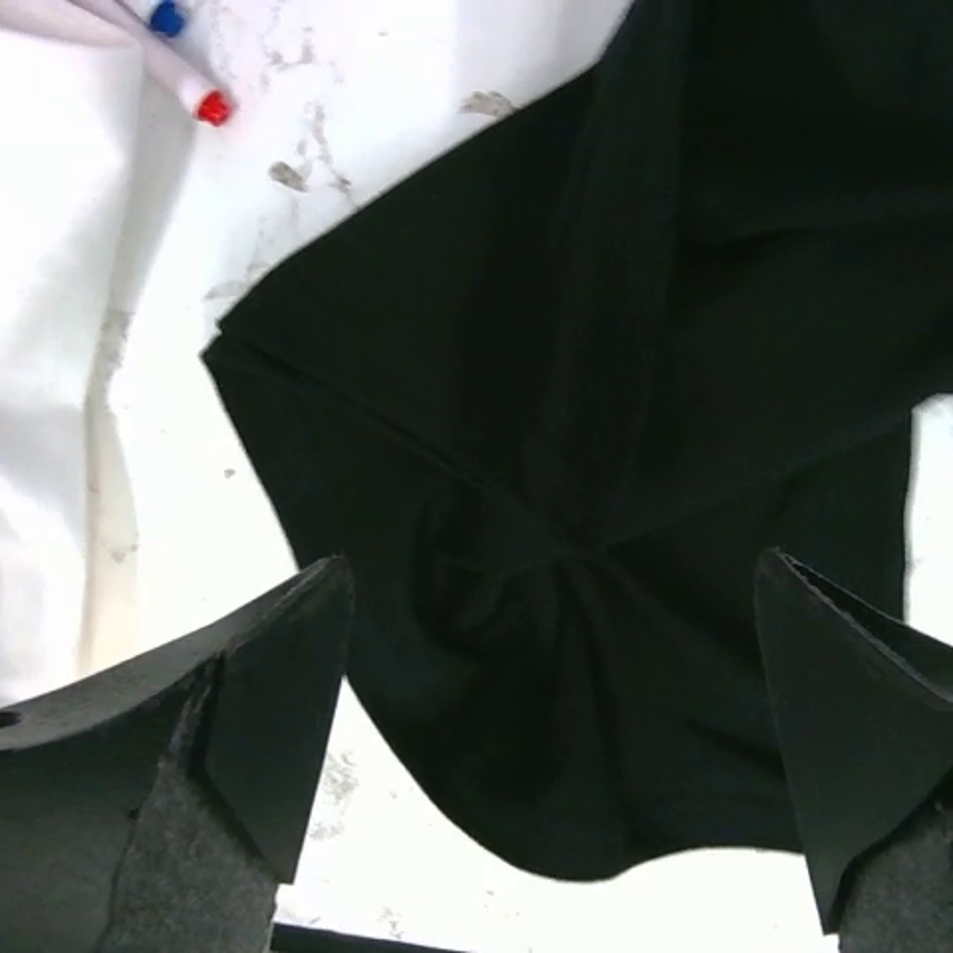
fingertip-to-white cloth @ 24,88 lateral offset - left 12.0 centimetres
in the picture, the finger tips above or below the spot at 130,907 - above
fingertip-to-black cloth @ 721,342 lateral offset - right 4.6 centimetres
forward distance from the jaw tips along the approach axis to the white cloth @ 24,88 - 10.1 centimetres
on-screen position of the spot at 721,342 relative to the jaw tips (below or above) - above
